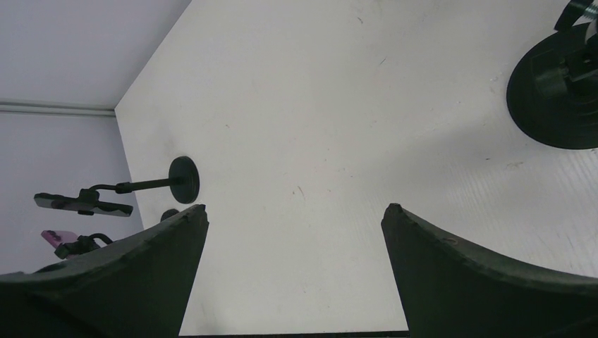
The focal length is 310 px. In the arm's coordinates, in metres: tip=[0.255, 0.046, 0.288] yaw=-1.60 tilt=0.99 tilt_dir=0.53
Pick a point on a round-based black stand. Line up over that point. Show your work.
Round-based black stand: at (555, 119)
Spot straight below the gripper: (442, 170)
Offset right in the image ~ 0.099 m
Offset up in the image ~ 0.053 m
Image right, in the arm's axes = (cos(yaw), sin(yaw)) = (cos(-1.60), sin(-1.60)) = (-0.029, -1.000)
Image up, in the arm's axes = (-sin(yaw), cos(yaw)) = (1.000, -0.029)
Move = offset right * image right + offset up * image up = 0.099 * (-0.029, -1.000) + 0.053 * (1.000, -0.029) = (0.050, -0.101) m
Goal = tip + move = (0.255, 0.046) + (0.050, -0.101) = (0.305, -0.055) m
Distance to move = sqrt(0.050**2 + (-0.101)**2) = 0.113 m
Lined up before the move (within 0.02 m)? 0.113 >= 0.02, so no
